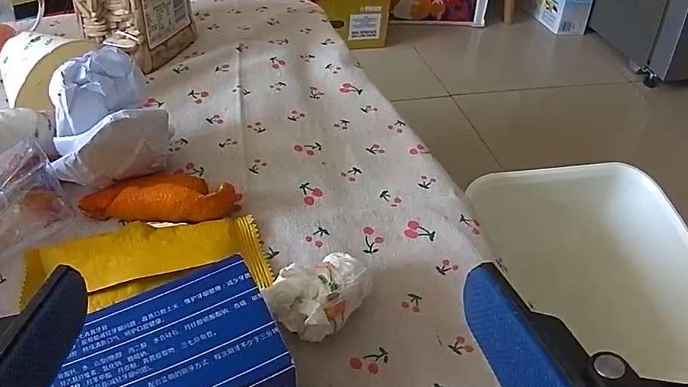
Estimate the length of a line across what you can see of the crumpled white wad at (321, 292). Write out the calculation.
Actual size ≈ 3.5 cm
Edge pixels: (289, 265), (349, 316)
Apparent size = √((349 - 289)² + (316 - 265)²) = 79 px
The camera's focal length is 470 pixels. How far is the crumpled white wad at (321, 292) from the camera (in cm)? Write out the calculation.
Depth = focal length × actual size / apparent size = 470 × 3.5 / 79 = 20.8 cm
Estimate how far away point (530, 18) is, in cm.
124.3
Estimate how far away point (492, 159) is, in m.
0.77
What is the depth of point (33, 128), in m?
0.26
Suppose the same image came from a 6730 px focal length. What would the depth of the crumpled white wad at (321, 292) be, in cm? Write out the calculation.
Depth = focal length × actual size / apparent size = 6730 × 3.5 / 79 = 298.2 cm
